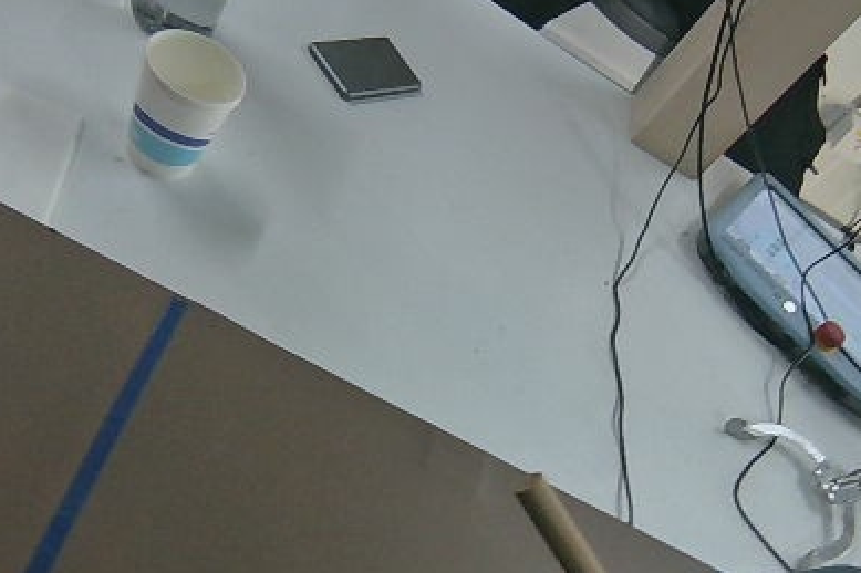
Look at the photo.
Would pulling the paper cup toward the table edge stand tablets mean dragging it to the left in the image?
no
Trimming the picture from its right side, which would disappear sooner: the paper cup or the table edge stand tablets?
the table edge stand tablets
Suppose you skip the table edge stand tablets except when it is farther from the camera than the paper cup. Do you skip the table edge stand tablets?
no
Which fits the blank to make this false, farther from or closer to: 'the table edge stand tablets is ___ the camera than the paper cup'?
closer to
